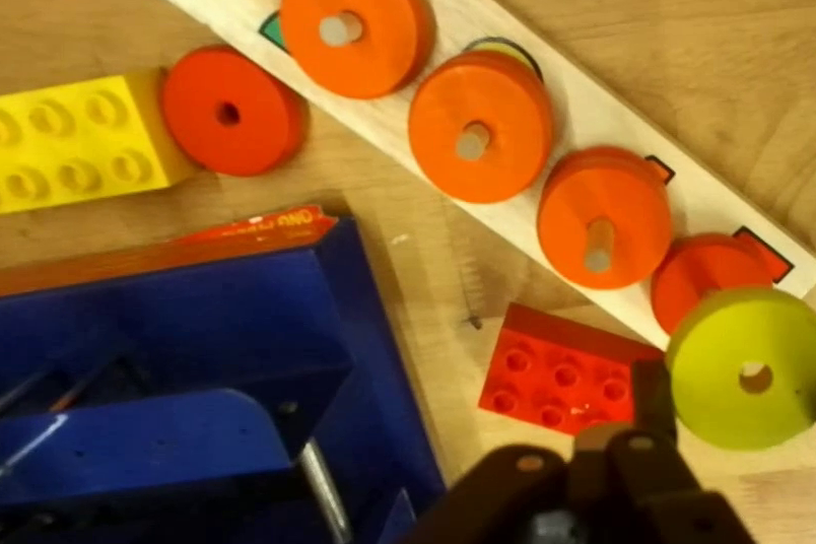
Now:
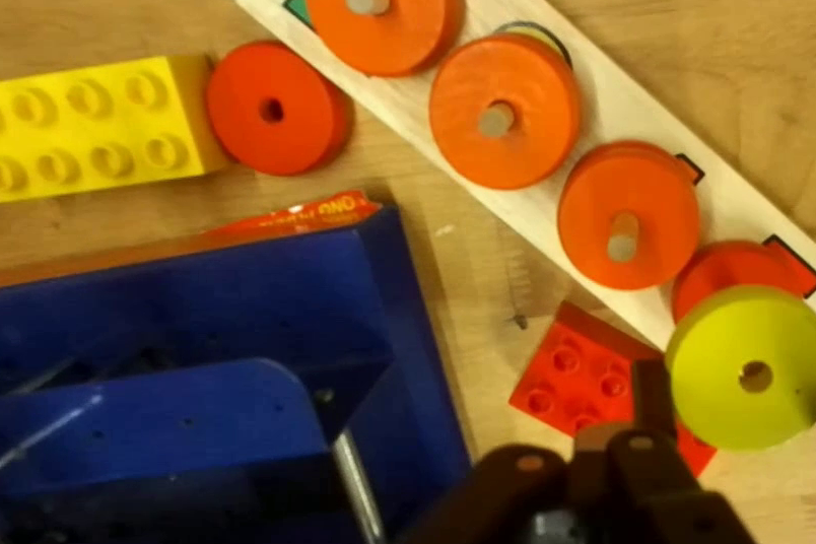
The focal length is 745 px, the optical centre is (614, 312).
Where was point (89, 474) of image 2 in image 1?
[73, 487]
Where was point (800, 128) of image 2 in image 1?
[733, 146]
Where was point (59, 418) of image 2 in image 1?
[38, 436]
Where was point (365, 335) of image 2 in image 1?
[326, 344]
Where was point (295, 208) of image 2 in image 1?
[255, 219]
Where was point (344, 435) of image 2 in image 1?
[309, 444]
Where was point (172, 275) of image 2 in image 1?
[139, 291]
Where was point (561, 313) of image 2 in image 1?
[509, 314]
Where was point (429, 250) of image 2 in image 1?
[386, 257]
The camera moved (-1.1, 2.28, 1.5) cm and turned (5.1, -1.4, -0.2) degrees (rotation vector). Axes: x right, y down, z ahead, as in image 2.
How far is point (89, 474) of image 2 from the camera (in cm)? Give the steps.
In image 1: (73, 487)
Lens distortion: small
With the camera's turn undone = (73, 487) rotated by (-5.1, 1.4, 0.2) degrees = (87, 553)
Shift in y = 553 − 474 = 79 px
Pixels from centre = 553 − 312 = 241 px
Depth = (focal length × move down − pixels from centre × move ahead) ÷ shift = (745 × 2.28 − 241 × 1.5) ÷ 79 = (1698.6 − 361.5) ÷ 79 = 1337.1 ÷ 79 = 16.9 cm
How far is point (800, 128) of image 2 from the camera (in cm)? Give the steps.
In image 1: (733, 146)
Lens distortion: small
With the camera's turn undone = (733, 146) rotated by (-5.1, 1.4, 0.2) degrees = (750, 214)
Shift in y = 214 − 128 = 86 px
Pixels from centre = 214 − 312 = -98 px
Depth = (focal length × move down − pixels from centre × move ahead) ÷ shift = (745 × 2.28 − (-98) × 1.5) ÷ 86 = (1698.6 − (-147)) ÷ 86 = 1845.6 ÷ 86 = 21.5 cm
